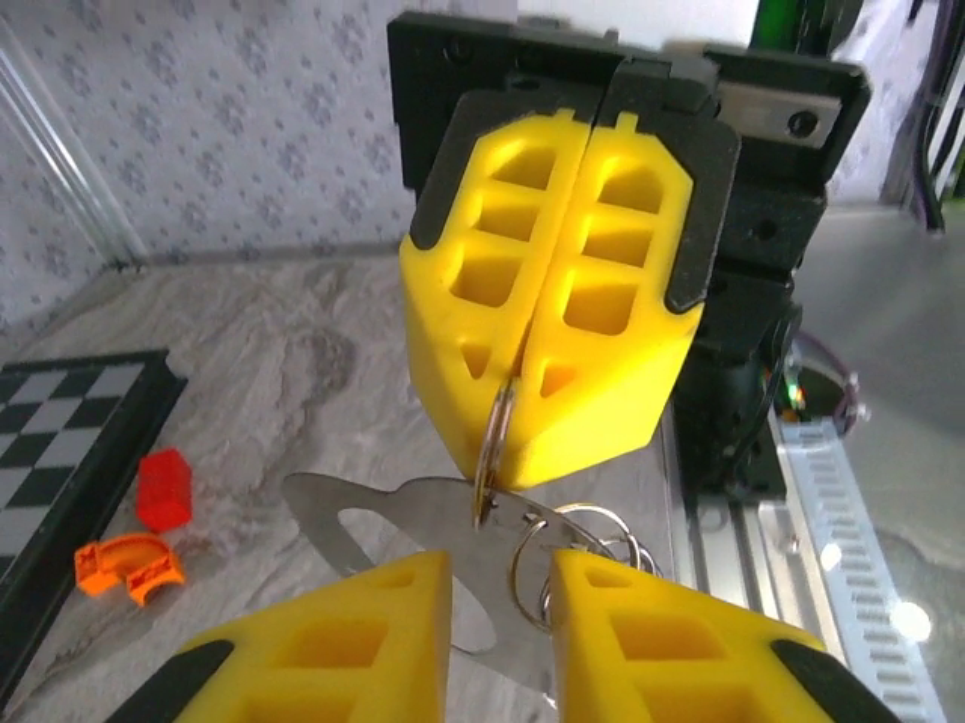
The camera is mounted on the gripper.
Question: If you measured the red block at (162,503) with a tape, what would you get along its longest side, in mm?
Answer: 65mm

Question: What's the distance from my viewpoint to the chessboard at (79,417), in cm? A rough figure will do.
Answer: 52cm

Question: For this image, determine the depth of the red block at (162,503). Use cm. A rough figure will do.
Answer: 45cm

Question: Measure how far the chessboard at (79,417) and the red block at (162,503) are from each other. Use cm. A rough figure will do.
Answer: 14cm

